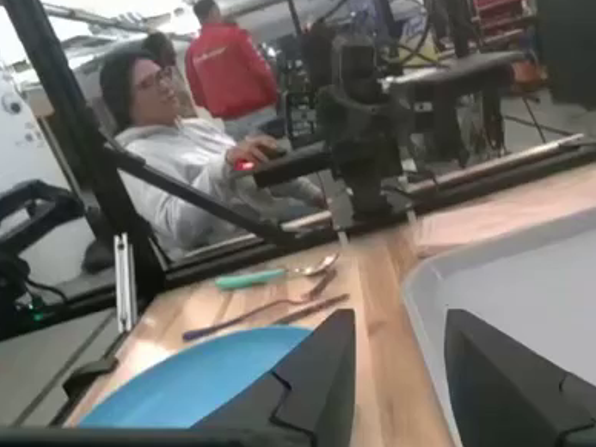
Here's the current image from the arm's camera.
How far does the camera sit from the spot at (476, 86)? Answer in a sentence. It's roughly 122.2 centimeters from the lens.
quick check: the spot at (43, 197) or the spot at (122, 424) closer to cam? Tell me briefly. The spot at (122, 424).
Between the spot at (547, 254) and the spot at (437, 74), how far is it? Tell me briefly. roughly 85.1 centimeters
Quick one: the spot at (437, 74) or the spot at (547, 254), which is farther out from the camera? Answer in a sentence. The spot at (437, 74) is the more distant one.
